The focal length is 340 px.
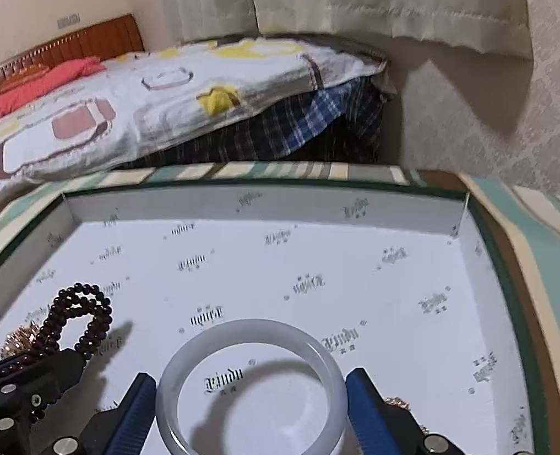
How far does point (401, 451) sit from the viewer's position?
65mm

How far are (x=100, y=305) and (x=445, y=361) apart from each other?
0.184m

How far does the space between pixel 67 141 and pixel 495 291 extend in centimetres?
66.1

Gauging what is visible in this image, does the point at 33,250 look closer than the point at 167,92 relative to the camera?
Yes

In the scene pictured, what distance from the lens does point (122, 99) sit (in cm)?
63.4

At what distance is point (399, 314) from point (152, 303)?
0.467 feet

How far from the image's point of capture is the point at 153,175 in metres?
0.396

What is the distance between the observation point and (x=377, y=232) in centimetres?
22.6

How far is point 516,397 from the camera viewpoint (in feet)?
0.341

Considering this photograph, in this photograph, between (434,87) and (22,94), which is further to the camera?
(22,94)

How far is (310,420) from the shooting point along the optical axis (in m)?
0.125

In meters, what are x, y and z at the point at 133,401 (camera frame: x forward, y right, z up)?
(0.086, -0.045, -0.052)

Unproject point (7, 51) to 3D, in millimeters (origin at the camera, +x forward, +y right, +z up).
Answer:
(1609, -1882, 1442)

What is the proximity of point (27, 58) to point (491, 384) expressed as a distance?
110.76 inches

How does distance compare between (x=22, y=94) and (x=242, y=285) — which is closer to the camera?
(x=242, y=285)

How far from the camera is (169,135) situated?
1.945ft

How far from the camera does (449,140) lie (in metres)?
0.763

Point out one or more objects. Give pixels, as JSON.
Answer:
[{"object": "pale translucent white bangle", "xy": [177, 395]}]
